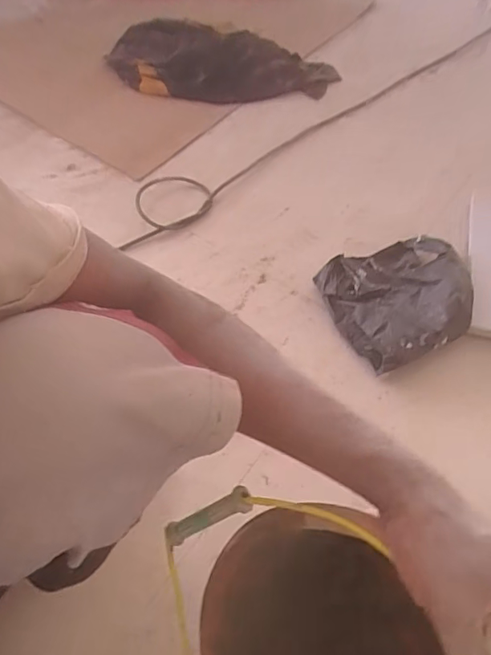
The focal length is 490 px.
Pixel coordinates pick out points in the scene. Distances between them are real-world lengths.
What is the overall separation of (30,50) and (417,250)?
4.188 feet

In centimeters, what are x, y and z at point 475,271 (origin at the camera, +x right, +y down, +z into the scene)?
(44.2, -10.7, 94.3)

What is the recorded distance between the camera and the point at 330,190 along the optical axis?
945 millimetres

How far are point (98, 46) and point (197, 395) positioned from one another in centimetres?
137.4

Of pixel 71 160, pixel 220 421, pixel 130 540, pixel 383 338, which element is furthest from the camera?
pixel 71 160

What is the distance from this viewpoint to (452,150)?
39.75 inches

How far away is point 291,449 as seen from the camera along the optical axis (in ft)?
1.172

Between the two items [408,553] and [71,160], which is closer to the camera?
[408,553]

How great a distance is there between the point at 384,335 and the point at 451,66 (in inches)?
30.00

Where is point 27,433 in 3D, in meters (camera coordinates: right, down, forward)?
(-0.104, 0.050, 0.234)

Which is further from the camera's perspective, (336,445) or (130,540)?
(130,540)

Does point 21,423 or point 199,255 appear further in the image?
point 199,255

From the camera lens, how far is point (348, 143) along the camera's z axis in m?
0.997

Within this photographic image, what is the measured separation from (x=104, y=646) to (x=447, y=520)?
0.429 meters

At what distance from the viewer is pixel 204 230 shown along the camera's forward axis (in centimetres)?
91.0

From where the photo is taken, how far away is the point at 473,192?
0.934 meters

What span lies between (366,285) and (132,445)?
0.573 m

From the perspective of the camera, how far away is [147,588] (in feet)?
1.827

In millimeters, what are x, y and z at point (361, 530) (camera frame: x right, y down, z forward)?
(78, 137, 329)

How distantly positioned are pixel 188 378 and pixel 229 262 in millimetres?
615

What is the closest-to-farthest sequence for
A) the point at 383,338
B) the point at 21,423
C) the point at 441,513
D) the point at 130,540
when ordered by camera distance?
1. the point at 21,423
2. the point at 441,513
3. the point at 130,540
4. the point at 383,338

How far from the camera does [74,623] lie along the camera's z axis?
531 millimetres

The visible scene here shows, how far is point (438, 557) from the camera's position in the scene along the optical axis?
28.6cm
